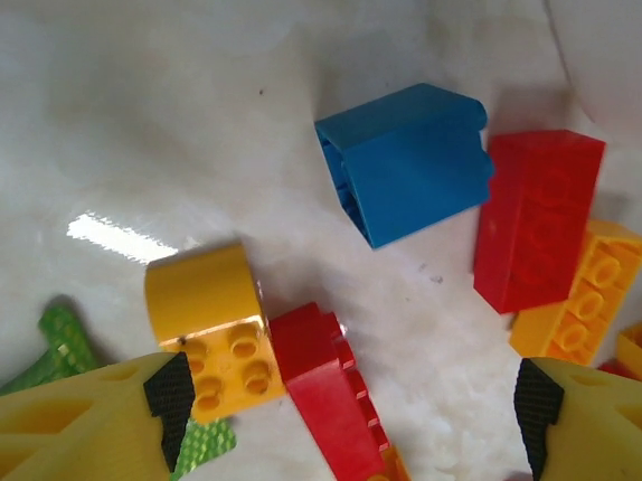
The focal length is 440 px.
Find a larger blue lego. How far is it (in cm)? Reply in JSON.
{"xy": [408, 162], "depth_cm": 11.7}
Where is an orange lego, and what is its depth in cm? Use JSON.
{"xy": [563, 330], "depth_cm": 18.3}
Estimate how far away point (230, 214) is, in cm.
14.0
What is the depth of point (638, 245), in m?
0.175
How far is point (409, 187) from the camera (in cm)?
12.0
